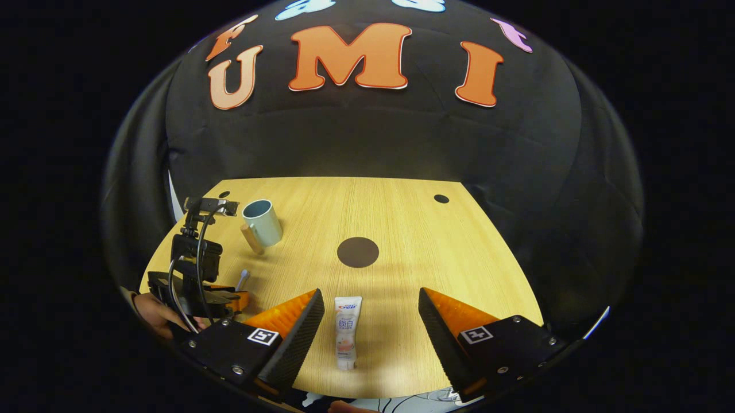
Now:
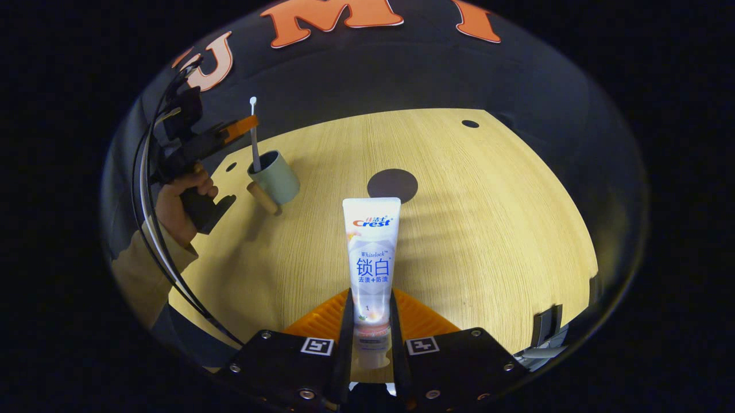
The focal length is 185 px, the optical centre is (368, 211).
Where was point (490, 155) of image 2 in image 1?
[450, 231]
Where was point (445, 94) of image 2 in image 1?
[425, 169]
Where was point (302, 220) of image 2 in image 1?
[278, 265]
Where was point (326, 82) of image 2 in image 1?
[325, 143]
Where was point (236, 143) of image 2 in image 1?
[234, 172]
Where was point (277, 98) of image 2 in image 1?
[279, 142]
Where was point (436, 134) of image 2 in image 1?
[407, 208]
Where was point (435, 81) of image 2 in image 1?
[419, 157]
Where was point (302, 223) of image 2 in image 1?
[278, 267]
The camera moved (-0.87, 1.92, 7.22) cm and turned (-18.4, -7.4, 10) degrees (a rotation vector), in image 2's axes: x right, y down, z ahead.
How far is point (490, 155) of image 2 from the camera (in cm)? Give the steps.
In image 1: (450, 231)
Lens distortion: too large to triangulate
Estimated depth ~ 33.1 cm
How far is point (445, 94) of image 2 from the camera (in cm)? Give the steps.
In image 1: (425, 169)
Lens distortion: too large to triangulate
Estimated depth ~ 40.4 cm
